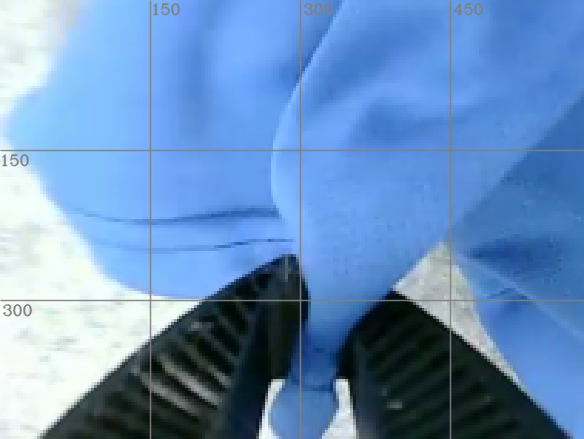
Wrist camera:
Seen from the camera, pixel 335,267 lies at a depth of 0.126 metres.
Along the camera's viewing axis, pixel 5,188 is 0.179 metres out.
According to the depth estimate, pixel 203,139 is 0.148 metres from the camera.
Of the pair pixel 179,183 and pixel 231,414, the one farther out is pixel 179,183.
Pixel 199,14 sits 0.138 metres from the camera.
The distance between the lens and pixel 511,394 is 0.098 metres.
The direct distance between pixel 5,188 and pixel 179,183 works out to 0.051 metres.
